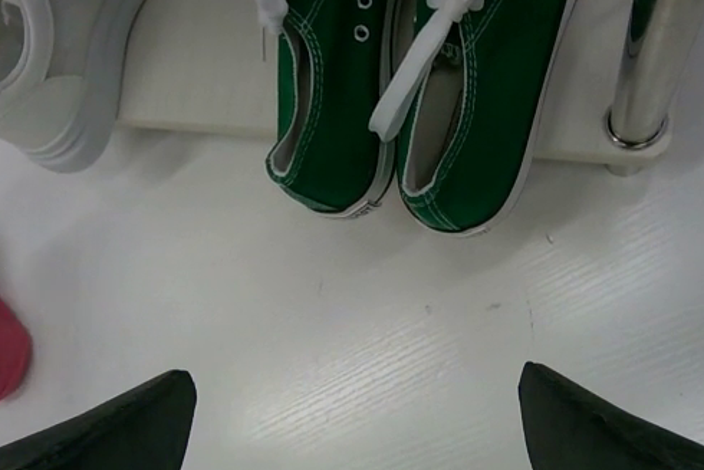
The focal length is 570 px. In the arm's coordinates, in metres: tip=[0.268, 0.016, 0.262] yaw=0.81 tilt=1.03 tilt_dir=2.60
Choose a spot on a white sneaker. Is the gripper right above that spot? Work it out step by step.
White sneaker: at (38, 75)
Where the gripper would land: (493, 374)
Offset right in the image: about -0.248 m
Offset up in the image: about 0.184 m
Image right, in the arm's axes = (cos(yaw), sin(yaw)) = (cos(0.81), sin(0.81)) = (0.689, 0.724)
Image up, in the arm's axes = (-sin(yaw), cos(yaw)) = (-0.724, 0.689)
Move = offset right * image right + offset up * image up = -0.248 * (0.689, 0.724) + 0.184 * (-0.724, 0.689) = (-0.304, -0.053) m
New position = tip + move = (0.268, 0.016) + (-0.304, -0.053) = (-0.036, -0.037) m
Distance to move = sqrt((-0.304)^2 + (-0.053)^2) = 0.309 m
Lined up (within 0.02 m)? 0.309 >= 0.02, so no
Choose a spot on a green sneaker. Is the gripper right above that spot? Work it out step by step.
Green sneaker: at (460, 107)
Where the gripper would land: (493, 374)
Offset right in the image: about 0.007 m, ignoring height (the point only appears left of the landing spot because of the viewpoint)
Offset up in the image: about 0.129 m
Image right, in the arm's axes = (cos(yaw), sin(yaw)) = (cos(0.81), sin(0.81)) = (0.689, 0.724)
Image up, in the arm's axes = (-sin(yaw), cos(yaw)) = (-0.724, 0.689)
Move = offset right * image right + offset up * image up = 0.007 * (0.689, 0.724) + 0.129 * (-0.724, 0.689) = (-0.089, 0.094) m
New position = tip + move = (0.268, 0.016) + (-0.089, 0.094) = (0.179, 0.110) m
Distance to move = sqrt((-0.089)^2 + 0.094^2) = 0.129 m
Lined up (within 0.02 m)? 0.129 >= 0.02, so no
